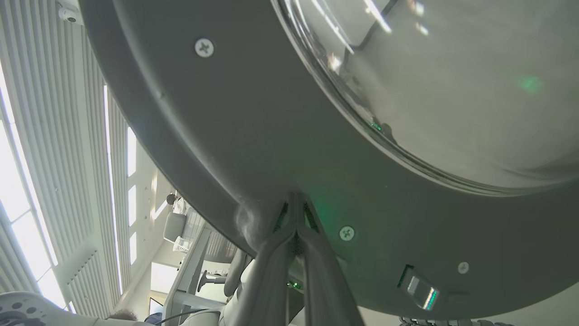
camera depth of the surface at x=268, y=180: 4.6 in.
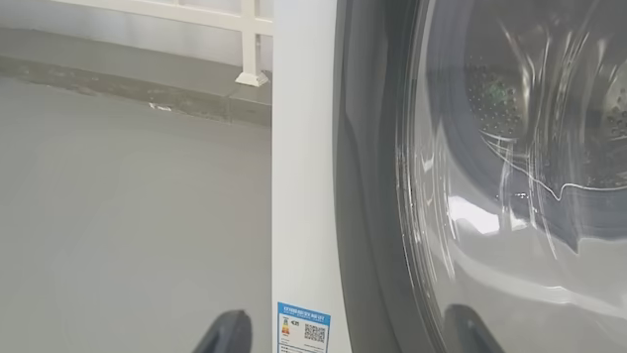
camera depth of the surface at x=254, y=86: 50.4 in.
